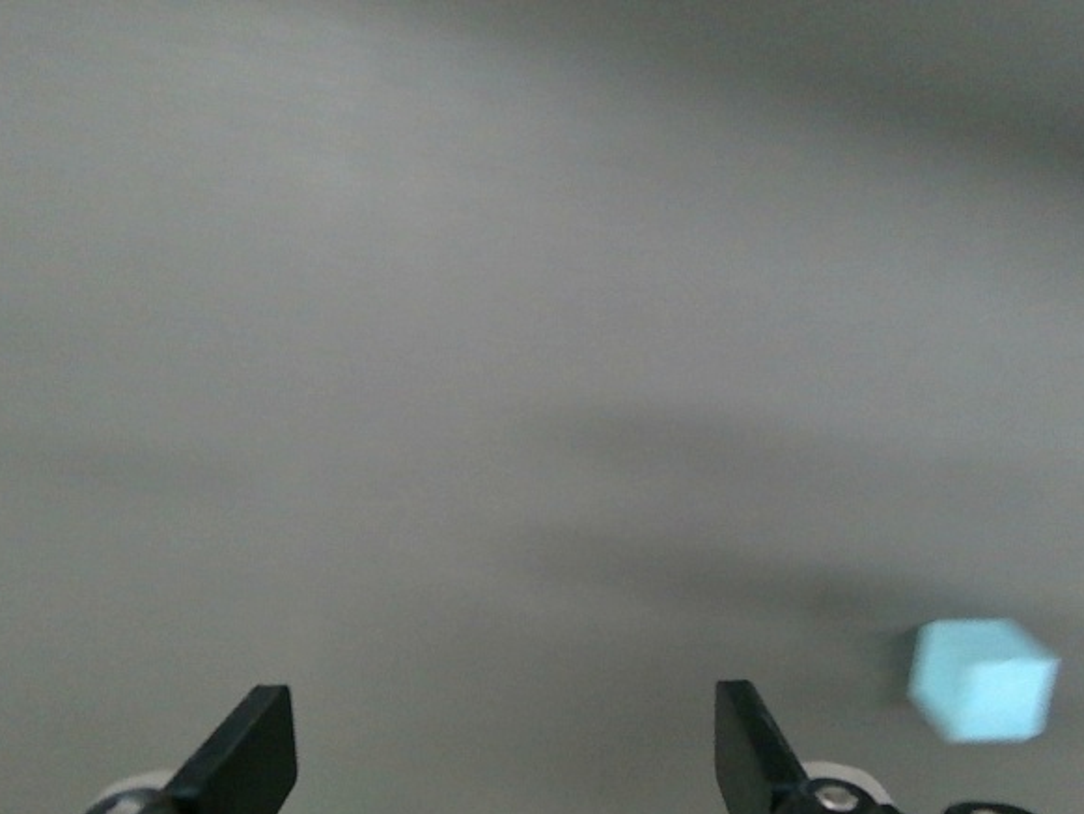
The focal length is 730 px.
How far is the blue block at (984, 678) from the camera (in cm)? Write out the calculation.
Physical size ≈ 8.4 cm
Opposite edges: (984, 620), (984, 740)
Apparent size = 740 - 620 = 120 px
Depth = focal length × physical size / apparent size = 730 × 8.4 / 120 = 51.1 cm
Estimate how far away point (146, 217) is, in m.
0.45
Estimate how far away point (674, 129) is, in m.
0.44
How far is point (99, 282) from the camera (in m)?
0.46
